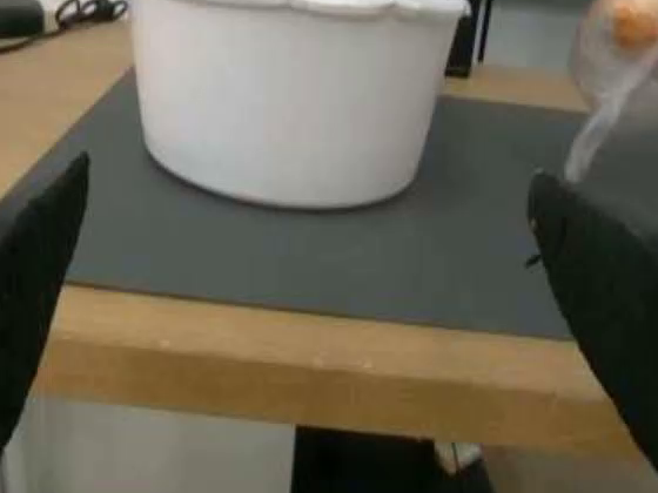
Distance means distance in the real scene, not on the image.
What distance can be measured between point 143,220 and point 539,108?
47.8 cm

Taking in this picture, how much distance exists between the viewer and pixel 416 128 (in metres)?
0.36

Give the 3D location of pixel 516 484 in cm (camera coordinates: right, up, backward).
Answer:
(42.1, -40.3, -138.3)

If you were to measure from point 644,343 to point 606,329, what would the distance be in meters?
0.01

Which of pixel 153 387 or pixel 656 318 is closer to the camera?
pixel 656 318

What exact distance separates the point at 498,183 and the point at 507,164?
0.142 ft

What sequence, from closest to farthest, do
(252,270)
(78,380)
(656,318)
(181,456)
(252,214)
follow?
(656,318) → (78,380) → (252,270) → (252,214) → (181,456)

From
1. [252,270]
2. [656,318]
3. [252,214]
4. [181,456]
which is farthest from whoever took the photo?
[181,456]

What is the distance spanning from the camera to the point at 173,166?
33.9cm

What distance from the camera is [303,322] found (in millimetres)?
267

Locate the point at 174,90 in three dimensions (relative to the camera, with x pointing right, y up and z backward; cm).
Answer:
(-8.8, 6.7, -31.5)

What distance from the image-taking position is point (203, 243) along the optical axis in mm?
301

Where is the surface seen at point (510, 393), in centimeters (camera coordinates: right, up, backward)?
(7.7, -4.7, -25.8)

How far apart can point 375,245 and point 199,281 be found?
0.10 m

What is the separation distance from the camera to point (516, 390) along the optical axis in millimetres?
258

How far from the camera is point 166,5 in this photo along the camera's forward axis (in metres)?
0.29

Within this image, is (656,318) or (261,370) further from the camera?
(261,370)

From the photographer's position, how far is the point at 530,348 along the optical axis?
10.94 inches

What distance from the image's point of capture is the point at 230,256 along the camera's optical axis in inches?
11.71

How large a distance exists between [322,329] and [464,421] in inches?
2.69

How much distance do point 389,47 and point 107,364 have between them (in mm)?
191

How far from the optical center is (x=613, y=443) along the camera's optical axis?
26.8cm

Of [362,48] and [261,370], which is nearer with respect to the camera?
[261,370]
